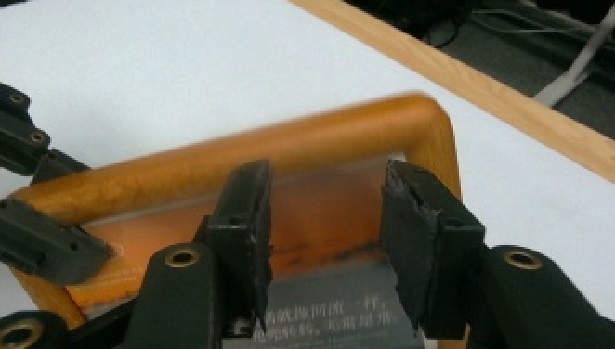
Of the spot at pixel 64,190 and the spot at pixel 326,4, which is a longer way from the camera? the spot at pixel 326,4
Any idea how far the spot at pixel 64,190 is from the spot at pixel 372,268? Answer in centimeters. about 10.6 centimetres
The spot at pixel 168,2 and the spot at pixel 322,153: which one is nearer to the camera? the spot at pixel 322,153
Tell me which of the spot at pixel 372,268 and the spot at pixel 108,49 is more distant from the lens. the spot at pixel 108,49
